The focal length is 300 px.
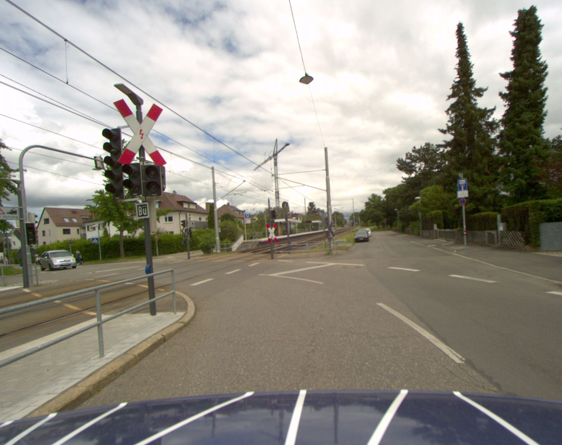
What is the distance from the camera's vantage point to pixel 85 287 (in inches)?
498

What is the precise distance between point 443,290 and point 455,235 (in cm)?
1953

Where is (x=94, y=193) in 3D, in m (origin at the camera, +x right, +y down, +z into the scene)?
(-18.96, -2.92, 32.68)

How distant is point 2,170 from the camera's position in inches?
974

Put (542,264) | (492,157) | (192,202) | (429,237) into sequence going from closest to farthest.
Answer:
1. (542,264)
2. (492,157)
3. (429,237)
4. (192,202)

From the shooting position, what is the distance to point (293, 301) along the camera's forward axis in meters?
7.47

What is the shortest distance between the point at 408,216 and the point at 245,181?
3080cm

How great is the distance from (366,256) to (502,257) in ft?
24.7

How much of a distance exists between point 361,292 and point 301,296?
1.65 m

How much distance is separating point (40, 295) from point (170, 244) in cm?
3202

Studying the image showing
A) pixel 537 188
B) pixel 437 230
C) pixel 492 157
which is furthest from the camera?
pixel 437 230

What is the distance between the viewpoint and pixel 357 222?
71349mm

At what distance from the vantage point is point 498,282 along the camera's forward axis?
8.15 metres

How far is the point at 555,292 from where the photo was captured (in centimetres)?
658

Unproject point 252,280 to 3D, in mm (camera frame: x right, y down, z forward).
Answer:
(-1063, 2277, 11740)

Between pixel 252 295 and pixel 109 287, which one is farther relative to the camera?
pixel 109 287

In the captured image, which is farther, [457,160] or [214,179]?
[214,179]

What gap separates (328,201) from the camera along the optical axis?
22228 mm

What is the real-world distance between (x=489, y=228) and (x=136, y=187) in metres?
36.1

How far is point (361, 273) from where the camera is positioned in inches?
444

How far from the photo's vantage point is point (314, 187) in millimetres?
27994

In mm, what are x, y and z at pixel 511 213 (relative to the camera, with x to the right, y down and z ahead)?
(12151, -463, 14875)

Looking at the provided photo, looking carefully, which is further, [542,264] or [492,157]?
[492,157]
